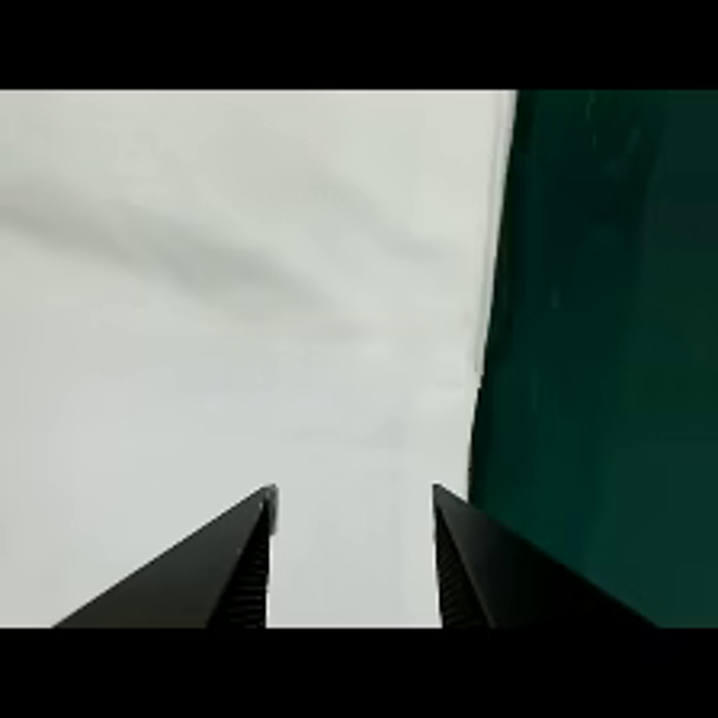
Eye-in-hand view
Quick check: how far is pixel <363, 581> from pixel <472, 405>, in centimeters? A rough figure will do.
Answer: 10
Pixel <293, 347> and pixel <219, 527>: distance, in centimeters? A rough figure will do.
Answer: 13
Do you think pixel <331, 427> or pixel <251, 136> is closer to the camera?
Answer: pixel <251, 136>
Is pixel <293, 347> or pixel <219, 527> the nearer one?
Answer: pixel <219, 527>
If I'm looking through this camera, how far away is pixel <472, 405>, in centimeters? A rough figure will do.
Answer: 26
